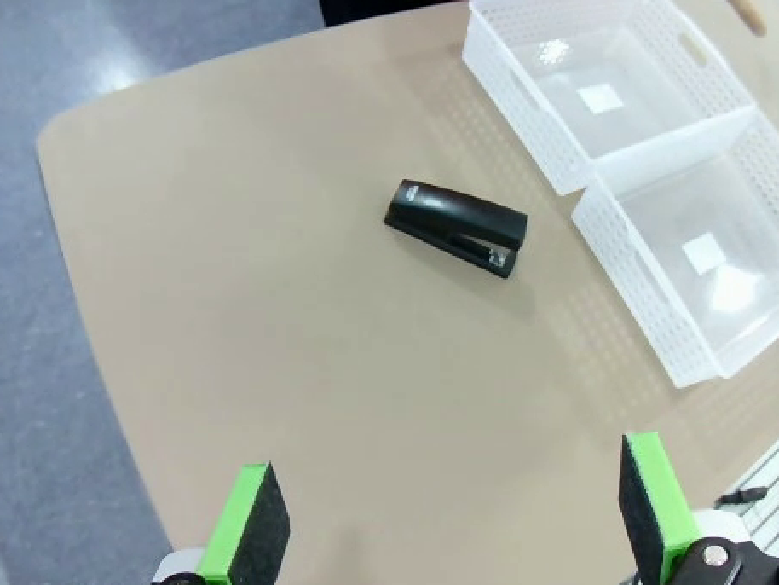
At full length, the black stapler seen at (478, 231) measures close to 11.0 centimeters.
